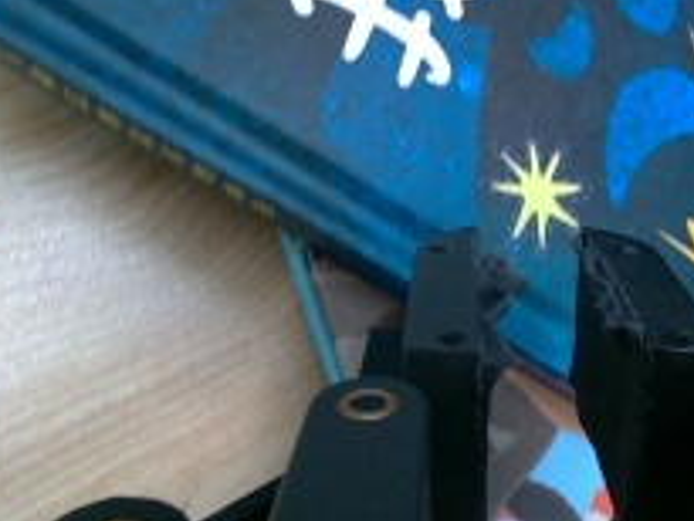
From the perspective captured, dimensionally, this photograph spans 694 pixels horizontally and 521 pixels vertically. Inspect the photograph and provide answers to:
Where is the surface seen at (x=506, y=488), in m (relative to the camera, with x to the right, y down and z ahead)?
(0.026, 0.037, 0.115)

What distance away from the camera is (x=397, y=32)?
4.75 inches

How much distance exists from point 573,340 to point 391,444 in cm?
4.1

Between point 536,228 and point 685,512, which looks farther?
point 536,228

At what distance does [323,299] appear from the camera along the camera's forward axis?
0.379 feet

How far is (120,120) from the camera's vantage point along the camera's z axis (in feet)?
0.354

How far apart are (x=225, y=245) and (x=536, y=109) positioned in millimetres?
59

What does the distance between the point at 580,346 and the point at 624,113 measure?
57mm

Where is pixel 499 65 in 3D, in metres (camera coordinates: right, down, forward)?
(0.026, -0.033, 0.125)

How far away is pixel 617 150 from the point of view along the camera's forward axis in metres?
0.128

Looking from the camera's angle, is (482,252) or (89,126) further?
(89,126)

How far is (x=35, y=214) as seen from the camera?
12.7 cm

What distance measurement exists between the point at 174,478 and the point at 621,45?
0.362ft

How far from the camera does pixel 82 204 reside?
129mm

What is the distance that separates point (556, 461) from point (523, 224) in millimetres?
40

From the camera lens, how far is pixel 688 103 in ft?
0.446

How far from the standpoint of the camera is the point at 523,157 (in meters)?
0.122

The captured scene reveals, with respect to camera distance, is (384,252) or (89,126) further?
(89,126)

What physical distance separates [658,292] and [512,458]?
4.7cm

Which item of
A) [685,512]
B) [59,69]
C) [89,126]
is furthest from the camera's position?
[89,126]

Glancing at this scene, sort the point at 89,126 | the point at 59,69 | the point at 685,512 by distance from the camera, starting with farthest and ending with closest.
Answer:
the point at 89,126, the point at 59,69, the point at 685,512

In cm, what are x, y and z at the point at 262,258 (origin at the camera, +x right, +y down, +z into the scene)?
(-1.4, 0.0, 13.5)

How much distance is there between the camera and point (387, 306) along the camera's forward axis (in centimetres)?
11.7
